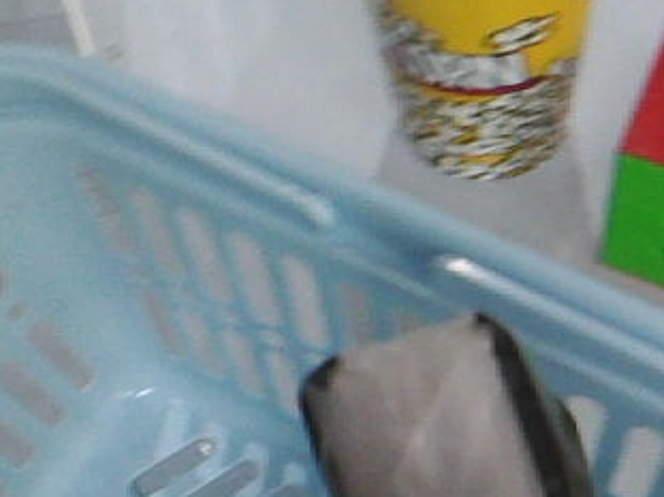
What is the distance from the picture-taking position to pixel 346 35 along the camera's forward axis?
0.567 metres

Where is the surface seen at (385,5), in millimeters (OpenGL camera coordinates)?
(22, 96, -424)

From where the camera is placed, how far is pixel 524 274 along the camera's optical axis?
10.65 inches

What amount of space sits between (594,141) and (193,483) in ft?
0.824

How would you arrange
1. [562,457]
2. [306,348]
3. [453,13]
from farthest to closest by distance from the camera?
[453,13], [306,348], [562,457]

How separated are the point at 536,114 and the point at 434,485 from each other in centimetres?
38.4

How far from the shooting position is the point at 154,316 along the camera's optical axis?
41.4 cm

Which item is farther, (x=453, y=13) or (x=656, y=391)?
(x=453, y=13)

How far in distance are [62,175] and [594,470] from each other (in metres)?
0.190

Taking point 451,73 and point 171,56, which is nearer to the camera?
point 451,73

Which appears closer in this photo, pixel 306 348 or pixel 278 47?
pixel 306 348

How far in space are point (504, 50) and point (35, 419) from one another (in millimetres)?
231

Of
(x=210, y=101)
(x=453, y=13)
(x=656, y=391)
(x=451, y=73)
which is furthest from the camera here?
(x=210, y=101)

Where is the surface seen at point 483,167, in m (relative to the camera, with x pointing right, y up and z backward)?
(0.072, 0.039, -0.497)

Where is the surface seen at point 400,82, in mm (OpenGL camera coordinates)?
(31, 74, -472)

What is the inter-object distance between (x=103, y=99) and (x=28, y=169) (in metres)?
0.046

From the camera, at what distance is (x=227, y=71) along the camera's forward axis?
561mm

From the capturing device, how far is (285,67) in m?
0.559

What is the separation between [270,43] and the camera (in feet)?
1.866

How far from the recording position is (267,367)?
1.297ft

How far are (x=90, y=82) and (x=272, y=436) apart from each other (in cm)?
18.3

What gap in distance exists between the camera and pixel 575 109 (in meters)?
0.525

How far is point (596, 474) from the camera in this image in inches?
12.15
